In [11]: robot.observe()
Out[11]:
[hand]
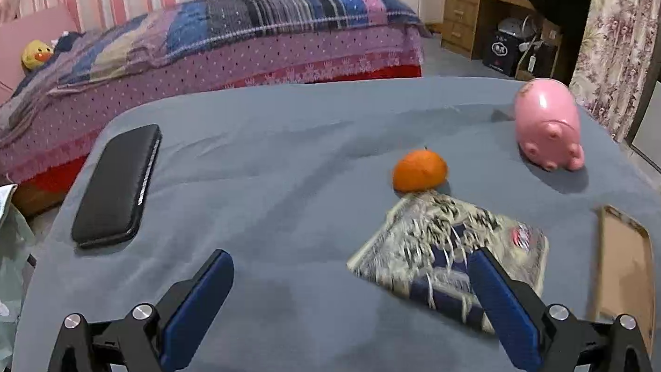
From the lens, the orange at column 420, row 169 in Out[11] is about two hundred sixteen millimetres away.
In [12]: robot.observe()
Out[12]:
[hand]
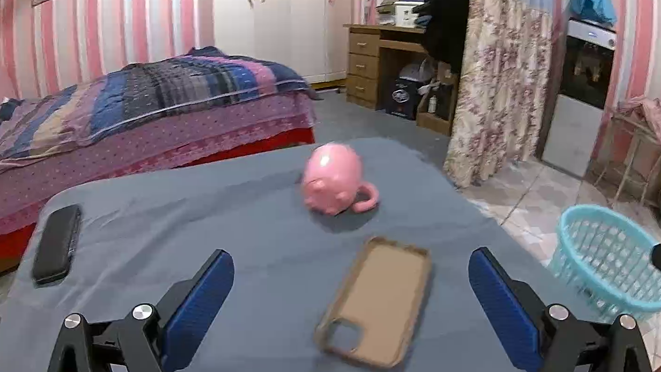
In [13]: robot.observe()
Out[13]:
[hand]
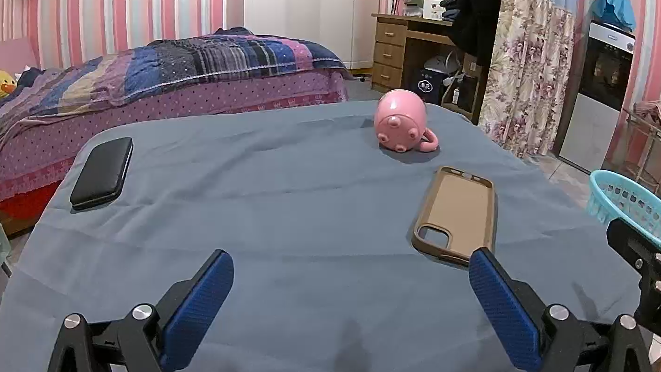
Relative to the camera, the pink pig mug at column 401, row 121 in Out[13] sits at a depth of three hundred eighty-two millimetres.
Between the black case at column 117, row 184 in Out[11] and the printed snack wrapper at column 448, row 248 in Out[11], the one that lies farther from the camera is the black case.
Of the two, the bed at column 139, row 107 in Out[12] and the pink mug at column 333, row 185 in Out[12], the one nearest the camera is the pink mug.
